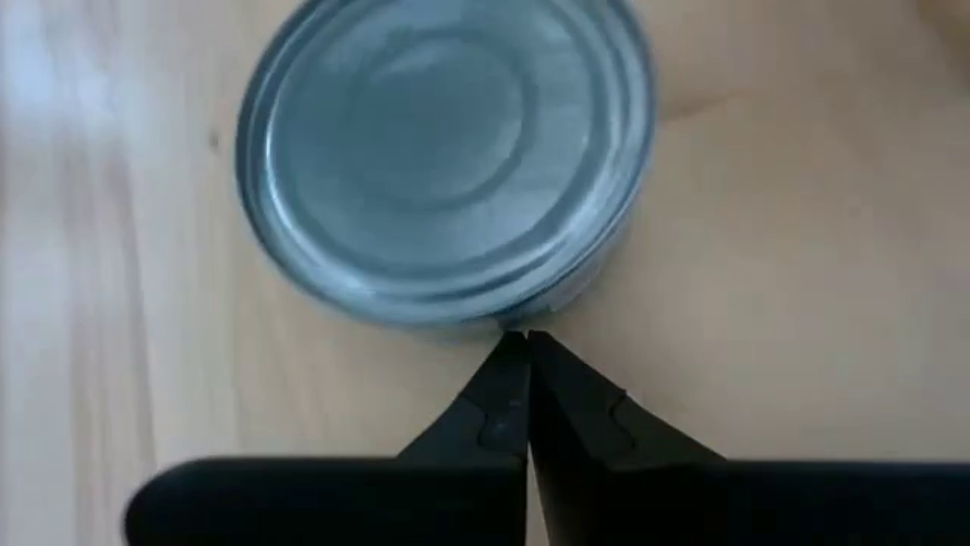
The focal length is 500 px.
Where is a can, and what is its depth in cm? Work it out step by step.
Location: (446, 134)
Endpoints: (237, 163), (647, 163)
Size in pixels = 647 − 237 = 410 px
Actual size ≈ 7.7 cm
Distance = focal length × actual size ÷ size in pixels = 500 × 7.7 ÷ 410 = 9.4 cm
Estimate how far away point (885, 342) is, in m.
0.098
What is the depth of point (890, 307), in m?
0.100
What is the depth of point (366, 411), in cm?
11.7
